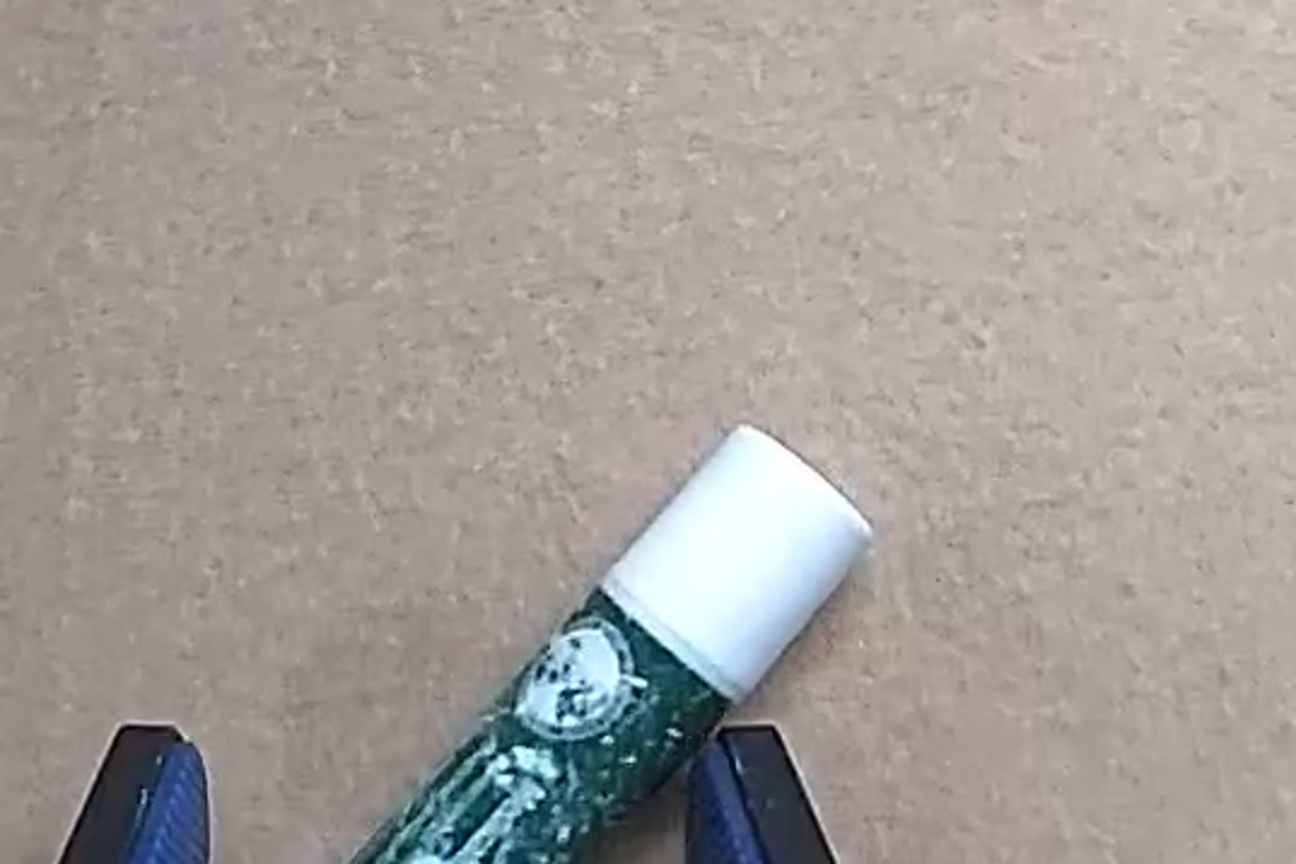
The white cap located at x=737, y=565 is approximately nineteen millimetres in width.
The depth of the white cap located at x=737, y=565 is one hundred eighteen millimetres.
